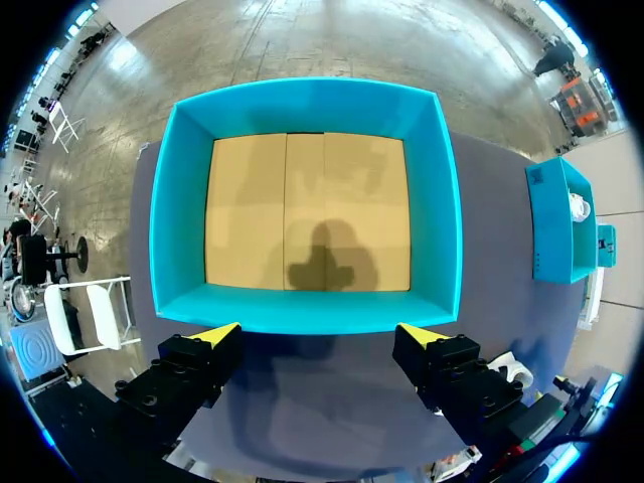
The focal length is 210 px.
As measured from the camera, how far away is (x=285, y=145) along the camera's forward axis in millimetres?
337

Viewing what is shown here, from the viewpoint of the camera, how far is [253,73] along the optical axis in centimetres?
111.2

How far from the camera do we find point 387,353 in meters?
0.343

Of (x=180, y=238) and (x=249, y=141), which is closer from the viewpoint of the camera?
(x=180, y=238)

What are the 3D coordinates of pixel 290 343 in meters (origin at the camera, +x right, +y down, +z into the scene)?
(-0.052, 0.169, 0.342)

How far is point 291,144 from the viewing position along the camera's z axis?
33.7cm

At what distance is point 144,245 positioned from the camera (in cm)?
34.0

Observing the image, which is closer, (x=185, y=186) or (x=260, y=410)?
(x=185, y=186)

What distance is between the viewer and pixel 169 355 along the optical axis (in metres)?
0.062

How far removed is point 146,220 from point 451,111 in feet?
5.901

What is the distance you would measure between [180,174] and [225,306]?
20.1 centimetres

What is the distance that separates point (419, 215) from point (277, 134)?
10.93 inches

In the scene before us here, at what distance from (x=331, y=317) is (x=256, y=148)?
0.302 m

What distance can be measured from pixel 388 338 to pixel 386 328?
169 millimetres

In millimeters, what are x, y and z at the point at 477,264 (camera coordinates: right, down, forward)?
(319, 36, 345)

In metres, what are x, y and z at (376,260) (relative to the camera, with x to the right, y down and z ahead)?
(0.092, 0.022, 0.337)

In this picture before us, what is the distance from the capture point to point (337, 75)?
43.56 inches

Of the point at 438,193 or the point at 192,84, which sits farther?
the point at 192,84

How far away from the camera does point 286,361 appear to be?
0.342m

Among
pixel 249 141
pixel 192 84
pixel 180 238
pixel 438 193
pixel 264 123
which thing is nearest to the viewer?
pixel 438 193

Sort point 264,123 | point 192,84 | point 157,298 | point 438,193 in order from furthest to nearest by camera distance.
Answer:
point 192,84 > point 264,123 > point 438,193 > point 157,298

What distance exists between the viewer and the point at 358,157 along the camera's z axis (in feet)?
1.107

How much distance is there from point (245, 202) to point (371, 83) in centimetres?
26.8
